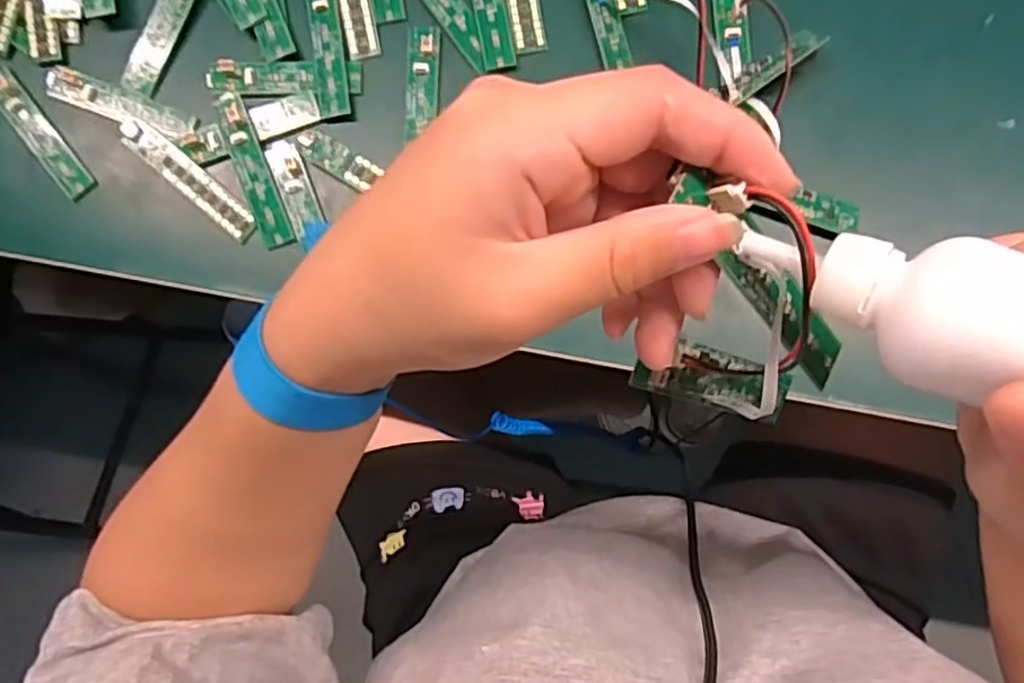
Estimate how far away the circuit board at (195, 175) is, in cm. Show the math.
Endpoints: (122, 122), (251, 234)
True size ≈ 9.4 cm
Apparent size = √((251 − 122)² + (234 − 122)²) = 171 px
Focal length ≈ 690 px
Distance from the camera = focal length × true size / apparent size = 690 × 9.4 / 171 = 37.9 cm
